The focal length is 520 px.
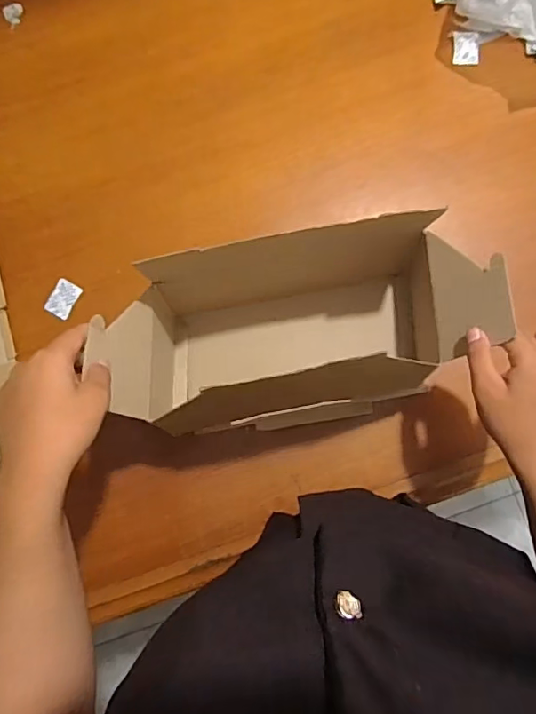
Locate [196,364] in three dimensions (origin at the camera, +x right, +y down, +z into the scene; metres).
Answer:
(-0.079, 0.010, 0.591)

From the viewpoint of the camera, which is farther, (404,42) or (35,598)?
(404,42)

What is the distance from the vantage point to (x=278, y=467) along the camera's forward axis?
0.57 meters

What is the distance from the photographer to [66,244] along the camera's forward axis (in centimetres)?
61.7

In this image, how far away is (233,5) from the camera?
642 millimetres

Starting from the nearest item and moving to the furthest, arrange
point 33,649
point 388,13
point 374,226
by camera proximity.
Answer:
1. point 33,649
2. point 374,226
3. point 388,13

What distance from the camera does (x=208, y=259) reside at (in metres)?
0.59

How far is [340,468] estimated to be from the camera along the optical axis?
22.44 inches

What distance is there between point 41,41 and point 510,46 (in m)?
0.56

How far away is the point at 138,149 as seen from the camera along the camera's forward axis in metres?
0.62

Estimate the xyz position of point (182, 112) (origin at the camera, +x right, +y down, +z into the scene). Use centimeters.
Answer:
(-9.9, -28.3, 62.7)

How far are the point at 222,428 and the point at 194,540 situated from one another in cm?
12.6

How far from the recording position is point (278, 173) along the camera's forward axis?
24.28 inches

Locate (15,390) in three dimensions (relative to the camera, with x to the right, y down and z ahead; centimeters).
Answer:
(-17.1, 2.3, 36.0)

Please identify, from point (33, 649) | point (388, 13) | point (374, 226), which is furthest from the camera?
point (388, 13)

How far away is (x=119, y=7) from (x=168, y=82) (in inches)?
4.47

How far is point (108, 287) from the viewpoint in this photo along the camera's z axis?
0.62m

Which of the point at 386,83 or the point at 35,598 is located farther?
the point at 386,83

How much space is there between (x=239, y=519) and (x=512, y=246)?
0.43 metres

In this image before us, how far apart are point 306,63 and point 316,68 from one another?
0.01 m

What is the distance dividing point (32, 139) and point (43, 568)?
50.5 cm

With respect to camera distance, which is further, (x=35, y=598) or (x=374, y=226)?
(x=374, y=226)

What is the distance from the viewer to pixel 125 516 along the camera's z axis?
570 millimetres
